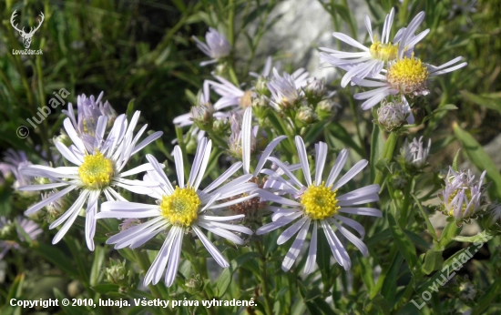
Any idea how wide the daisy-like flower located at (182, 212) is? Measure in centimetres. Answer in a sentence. The real-world width of the daisy-like flower located at (182, 212) is close to 3.9 cm.
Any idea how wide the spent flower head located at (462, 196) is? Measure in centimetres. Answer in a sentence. The real-world width of the spent flower head located at (462, 196) is close to 1.1 cm.
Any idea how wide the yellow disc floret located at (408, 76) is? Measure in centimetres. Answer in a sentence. The real-world width of the yellow disc floret located at (408, 76) is close to 1.1 cm.
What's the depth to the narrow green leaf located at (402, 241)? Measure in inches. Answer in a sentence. The distance from the camera to the narrow green leaf located at (402, 241) is 8.7 in.
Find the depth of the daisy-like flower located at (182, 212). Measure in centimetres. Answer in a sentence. From the viewpoint of this photo, the daisy-like flower located at (182, 212) is 20.6 cm away.
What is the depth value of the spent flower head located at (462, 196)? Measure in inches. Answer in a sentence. The camera sees the spent flower head located at (462, 196) at a depth of 8.2 in.
